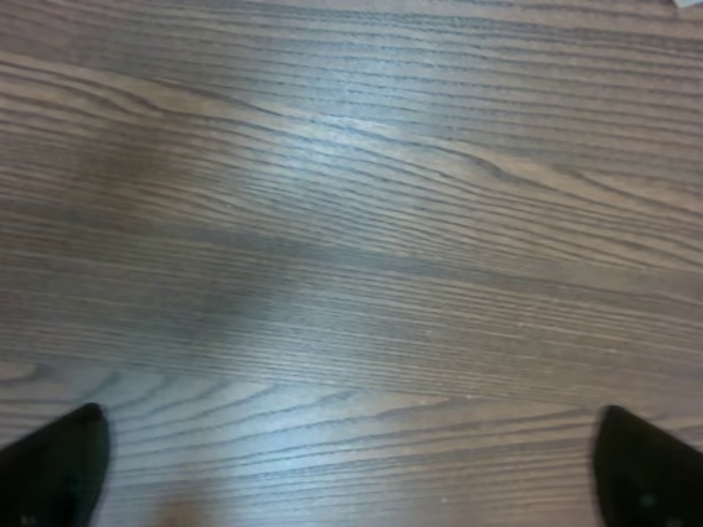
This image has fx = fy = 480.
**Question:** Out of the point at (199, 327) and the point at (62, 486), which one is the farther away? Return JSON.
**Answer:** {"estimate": "point at (199, 327)"}

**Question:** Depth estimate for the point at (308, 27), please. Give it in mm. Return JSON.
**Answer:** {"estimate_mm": 248}

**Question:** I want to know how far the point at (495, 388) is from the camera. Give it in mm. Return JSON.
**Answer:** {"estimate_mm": 329}

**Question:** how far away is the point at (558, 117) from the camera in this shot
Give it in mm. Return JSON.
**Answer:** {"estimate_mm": 289}

